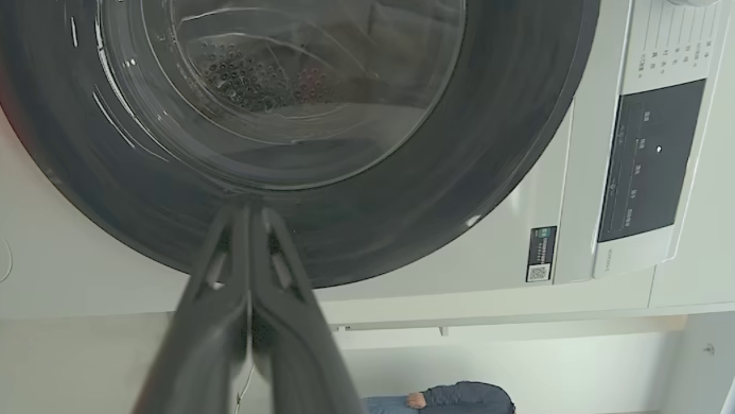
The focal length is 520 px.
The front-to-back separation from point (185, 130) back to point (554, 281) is 9 cm.
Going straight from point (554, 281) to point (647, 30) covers 24 cm.
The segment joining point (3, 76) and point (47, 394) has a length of 59 cm.
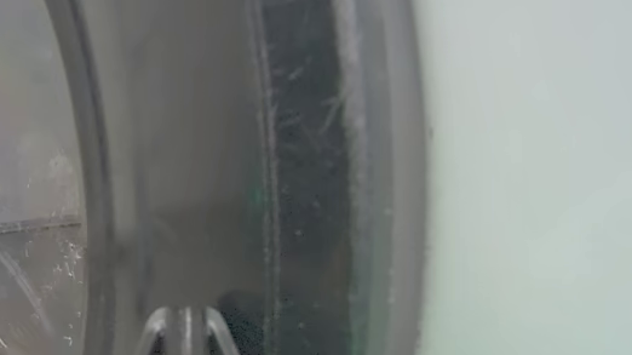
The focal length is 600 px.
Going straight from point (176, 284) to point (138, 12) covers 5 cm.
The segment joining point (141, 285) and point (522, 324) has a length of 7 cm.
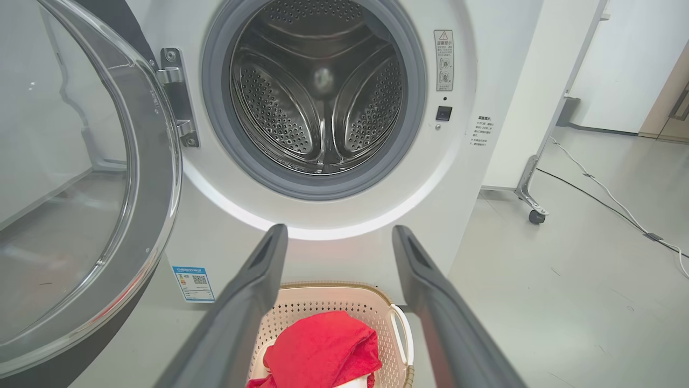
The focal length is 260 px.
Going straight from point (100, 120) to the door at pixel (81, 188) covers 6 cm.
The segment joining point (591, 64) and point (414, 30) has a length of 303 cm.
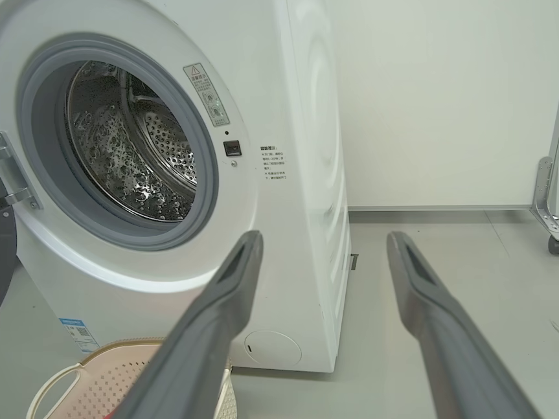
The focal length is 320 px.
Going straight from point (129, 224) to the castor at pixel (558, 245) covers 100 cm.
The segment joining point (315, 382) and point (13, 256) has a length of 55 cm.
